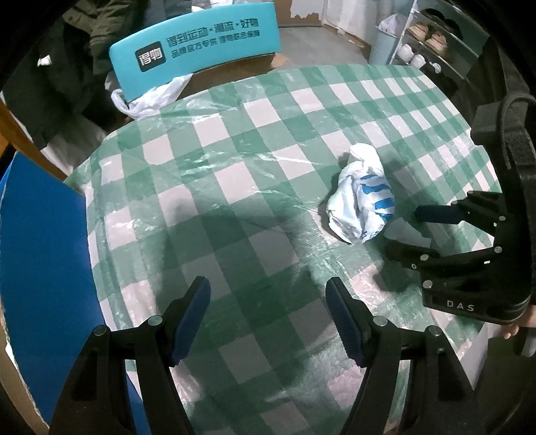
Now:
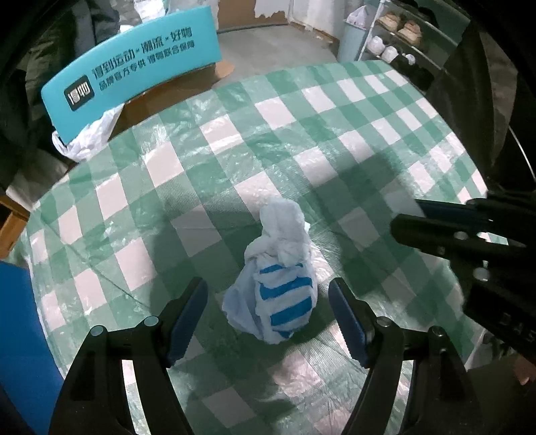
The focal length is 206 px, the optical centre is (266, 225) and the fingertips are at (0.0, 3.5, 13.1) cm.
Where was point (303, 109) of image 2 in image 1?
[363, 95]
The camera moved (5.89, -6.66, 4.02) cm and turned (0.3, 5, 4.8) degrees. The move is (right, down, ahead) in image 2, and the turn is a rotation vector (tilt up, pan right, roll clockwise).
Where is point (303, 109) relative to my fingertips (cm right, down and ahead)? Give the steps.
Same point in image 1: (363, 95)
Lens distortion: too large to triangulate
Depth by eye ≈ 19.1 cm
Right of the camera ≈ 3.9 cm
Down from the camera ≈ -12.3 cm
From the fingertips = (right, down, depth) − fingertips = (3.9, -12.3, 19.1) − (0.0, 3.5, 13.1) = (3.9, -15.8, 6.0) cm
Between the fingers? no
